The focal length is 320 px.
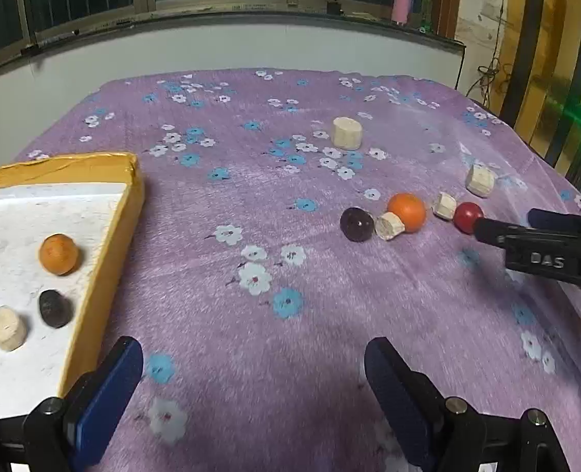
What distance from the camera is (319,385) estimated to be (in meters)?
0.160

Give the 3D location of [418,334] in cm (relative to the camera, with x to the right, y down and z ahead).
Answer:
(8.5, 6.2, 18.8)

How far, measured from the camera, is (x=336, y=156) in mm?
342

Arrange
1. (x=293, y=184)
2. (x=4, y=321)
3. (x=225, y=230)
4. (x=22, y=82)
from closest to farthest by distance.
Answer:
(x=4, y=321) < (x=225, y=230) < (x=293, y=184) < (x=22, y=82)

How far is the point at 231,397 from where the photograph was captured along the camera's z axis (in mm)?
151

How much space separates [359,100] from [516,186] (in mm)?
284

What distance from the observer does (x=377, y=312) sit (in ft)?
0.650

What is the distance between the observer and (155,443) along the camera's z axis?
12.5 centimetres

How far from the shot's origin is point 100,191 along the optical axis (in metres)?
0.261

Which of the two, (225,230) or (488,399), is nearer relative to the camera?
(488,399)

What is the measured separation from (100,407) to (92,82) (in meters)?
1.451

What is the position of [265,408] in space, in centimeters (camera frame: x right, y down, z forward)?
(-1.1, 9.0, 14.8)

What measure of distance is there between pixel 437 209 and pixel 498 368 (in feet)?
0.499

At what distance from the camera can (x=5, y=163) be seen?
1.190 m

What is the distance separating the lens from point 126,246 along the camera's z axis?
209 millimetres

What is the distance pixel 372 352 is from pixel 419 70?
1.420 metres

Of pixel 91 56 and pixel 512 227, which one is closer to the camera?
pixel 512 227

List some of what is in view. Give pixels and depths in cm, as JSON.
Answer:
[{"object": "purple flowered cloth", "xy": [308, 327], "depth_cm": 18.6}]
